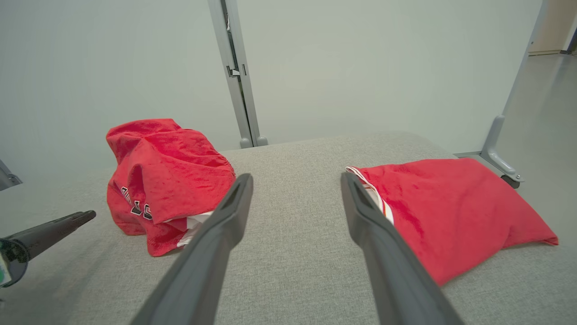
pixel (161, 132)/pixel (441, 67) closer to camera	pixel (161, 132)
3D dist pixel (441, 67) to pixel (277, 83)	56.6 cm
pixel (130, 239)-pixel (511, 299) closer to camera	pixel (511, 299)
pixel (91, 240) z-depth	30.7 cm
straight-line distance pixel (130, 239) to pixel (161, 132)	15.4 cm
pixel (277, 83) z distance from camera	76.6 cm
